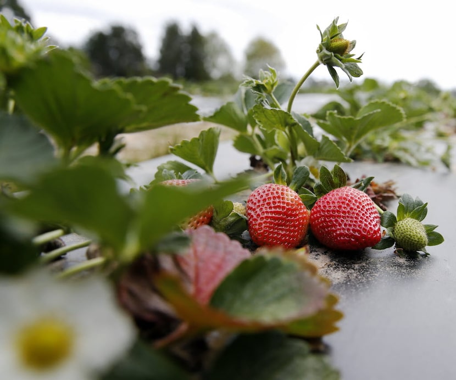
Input: Work out which of the red-tinged leaf at pixel [250, 313] and the second ripe strawberry at pixel [276, 216] is closer to the camera.
Output: red-tinged leaf
Input: In the real world, how wide is the second ripe strawberry at pixel [276, 216] in mm? Leave out the unit.
Output: 31
Input: Estimate the ripe red strawberry at pixel [345, 219]'s real width, not how big it looks in the image. (Unit: mm) Leave out the unit.
Output: 35
Input: Compute the real length of the strawberry calyx at pixel [330, 184]. (Unit: mm) Leave out the unit.
Output: 40
